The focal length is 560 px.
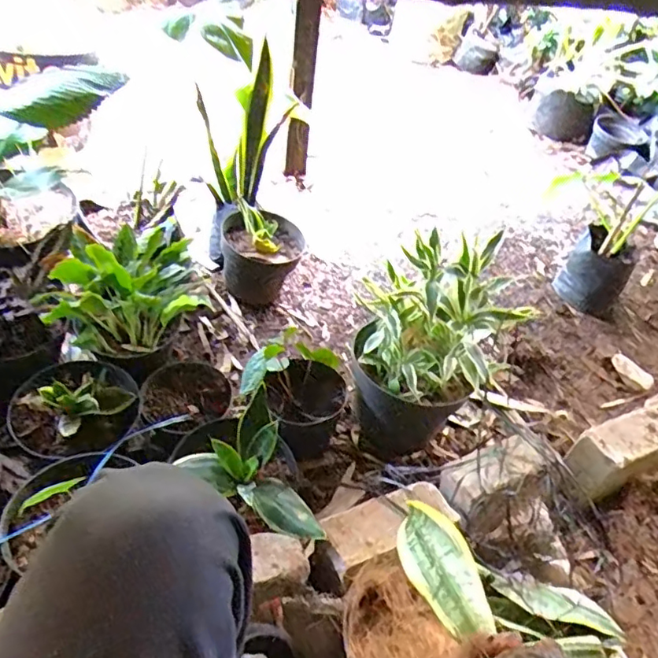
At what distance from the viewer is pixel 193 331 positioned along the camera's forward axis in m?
1.163

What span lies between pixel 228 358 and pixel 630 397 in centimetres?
86.2

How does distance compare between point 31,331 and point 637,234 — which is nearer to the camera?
point 31,331

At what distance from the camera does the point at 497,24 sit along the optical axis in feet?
7.898

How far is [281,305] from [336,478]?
17.24 inches

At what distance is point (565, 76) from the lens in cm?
197.1

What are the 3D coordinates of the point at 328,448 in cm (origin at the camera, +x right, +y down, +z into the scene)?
(-0.1, 20.7, 97.8)

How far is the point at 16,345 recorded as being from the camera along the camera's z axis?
0.879 metres

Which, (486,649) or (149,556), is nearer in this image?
(149,556)

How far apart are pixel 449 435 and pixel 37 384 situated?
0.704 meters

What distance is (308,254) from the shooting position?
139.5cm

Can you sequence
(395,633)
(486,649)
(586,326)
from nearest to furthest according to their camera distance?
1. (486,649)
2. (395,633)
3. (586,326)

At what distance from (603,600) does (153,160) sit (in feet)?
3.665

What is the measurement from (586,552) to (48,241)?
1.016 meters

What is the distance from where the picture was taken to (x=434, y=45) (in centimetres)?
235.1

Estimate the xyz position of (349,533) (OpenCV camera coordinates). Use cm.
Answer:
(2.7, 26.9, 74.2)

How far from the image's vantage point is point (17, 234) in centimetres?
100.7

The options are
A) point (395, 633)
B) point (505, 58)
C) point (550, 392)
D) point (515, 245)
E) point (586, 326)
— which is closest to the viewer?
point (395, 633)

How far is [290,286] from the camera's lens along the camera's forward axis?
1.300 metres

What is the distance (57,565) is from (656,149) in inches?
80.99

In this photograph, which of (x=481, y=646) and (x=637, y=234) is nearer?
(x=481, y=646)

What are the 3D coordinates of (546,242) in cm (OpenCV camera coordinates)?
(61.3, -24.3, 158.7)

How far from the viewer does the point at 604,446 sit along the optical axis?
35.45 inches
